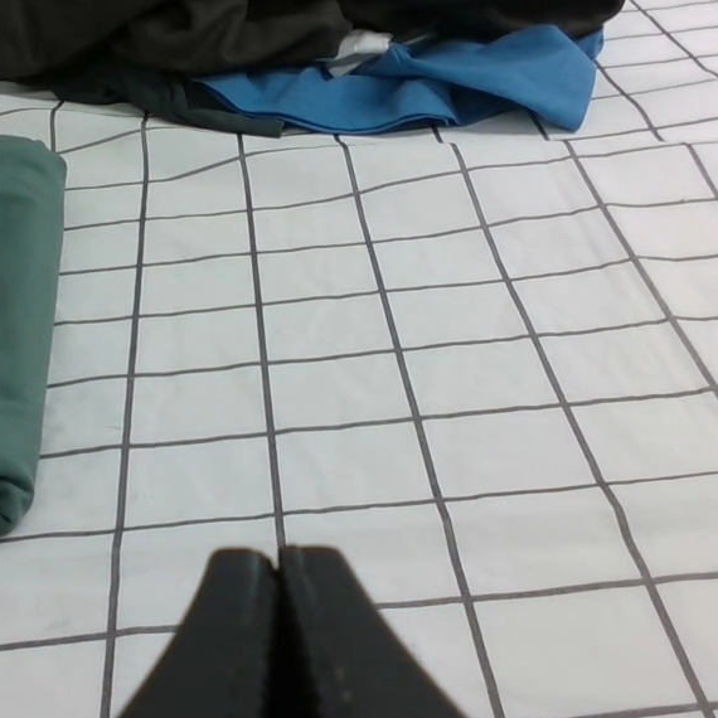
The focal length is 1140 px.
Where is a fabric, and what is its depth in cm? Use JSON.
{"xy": [447, 82], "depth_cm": 55.4}
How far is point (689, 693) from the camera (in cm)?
27.7
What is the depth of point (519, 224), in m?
0.47
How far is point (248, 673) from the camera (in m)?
0.09
